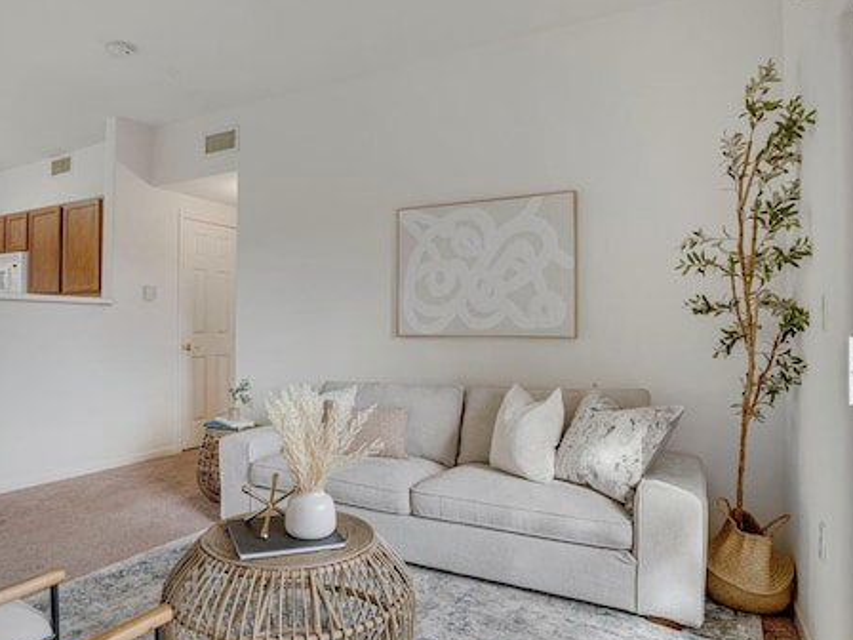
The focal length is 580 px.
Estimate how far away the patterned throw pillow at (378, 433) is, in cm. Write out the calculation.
Edges: (352, 446), (406, 446)
Real size ≈ 29.5 cm
Size in the image = 406 - 352 = 54 px
Distance from the camera = focal length * real size / size in the image = 580 * 29.5 / 54 = 316.9 cm
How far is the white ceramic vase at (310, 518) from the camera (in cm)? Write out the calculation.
Edges: (284, 515), (336, 515)
Real size ≈ 15.8 cm
Size in the image = 336 - 284 = 52 px
Distance from the camera = focal length * real size / size in the image = 580 * 15.8 / 52 = 176.2 cm
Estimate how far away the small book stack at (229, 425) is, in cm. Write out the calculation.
Edges: (203, 422), (255, 427)
Real size ≈ 34.7 cm
Size in the image = sqrt((255 - 203)^2 + (427 - 422)^2) = 52 px
Distance from the camera = focal length * real size / size in the image = 580 * 34.7 / 52 = 387.0 cm
